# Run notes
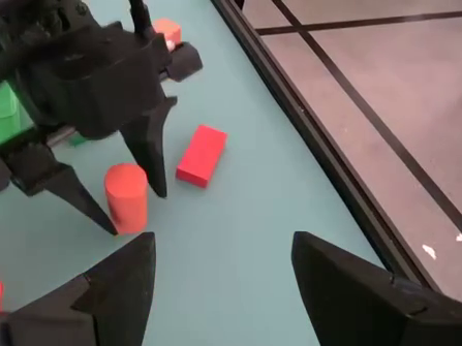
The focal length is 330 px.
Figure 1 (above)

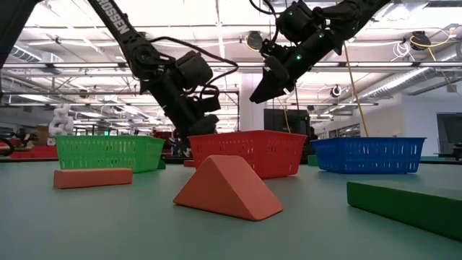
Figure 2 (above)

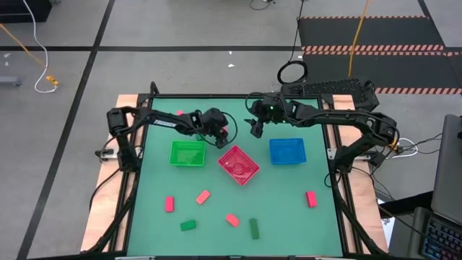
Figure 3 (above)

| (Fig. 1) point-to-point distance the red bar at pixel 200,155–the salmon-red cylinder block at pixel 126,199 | 4 inches. |
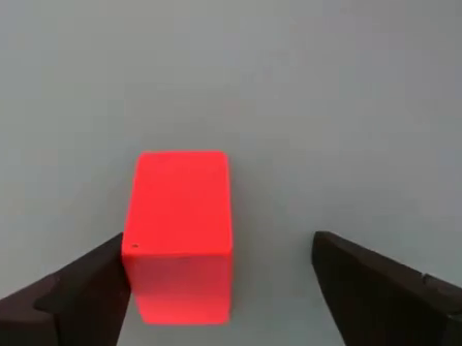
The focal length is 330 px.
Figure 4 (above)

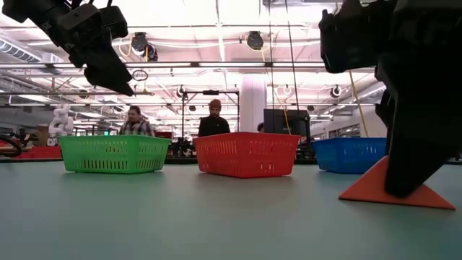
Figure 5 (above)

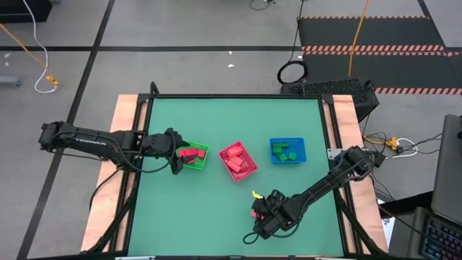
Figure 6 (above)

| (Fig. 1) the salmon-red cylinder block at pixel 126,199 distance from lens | 9 inches. |
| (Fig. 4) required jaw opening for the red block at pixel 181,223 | 1 inch. |
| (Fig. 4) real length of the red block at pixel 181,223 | 2 inches. |
